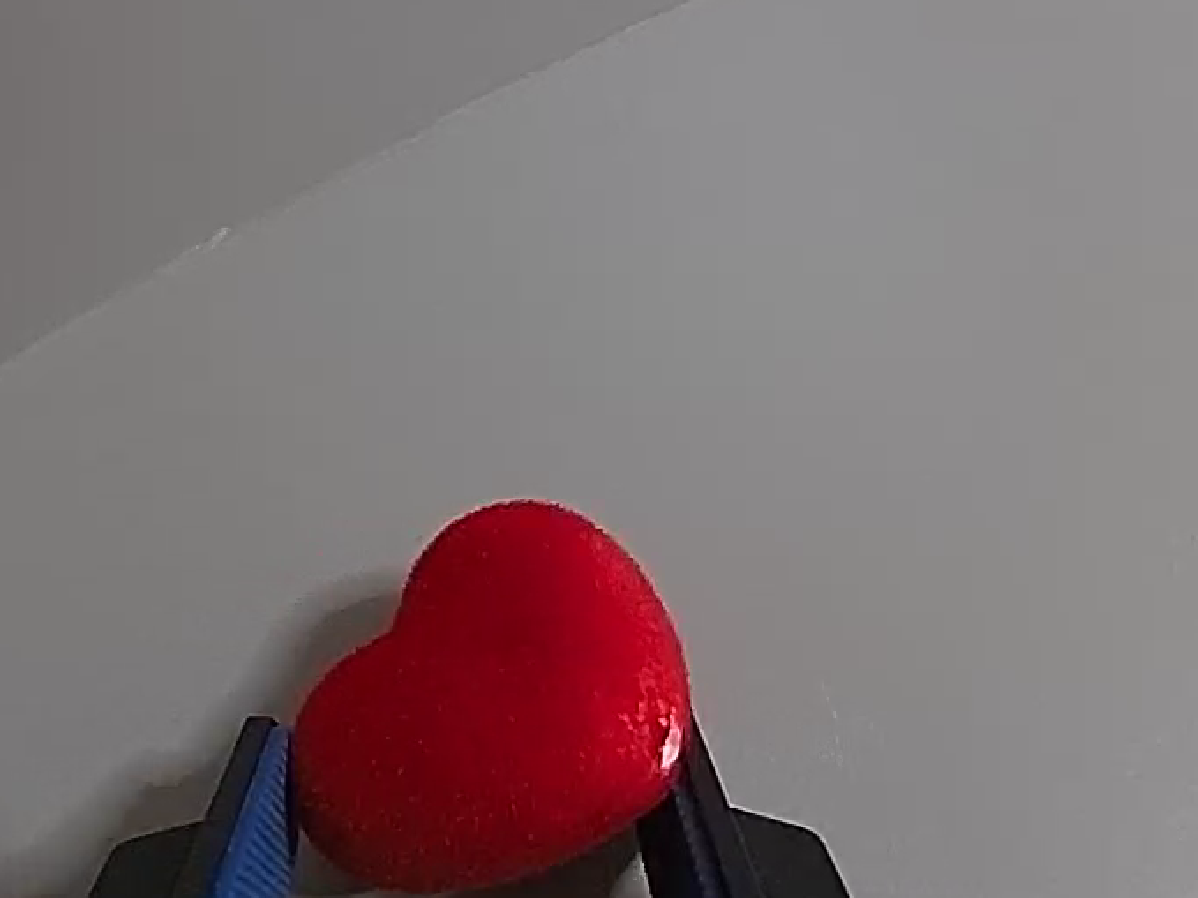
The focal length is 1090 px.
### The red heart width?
I'd say 4.4 cm.

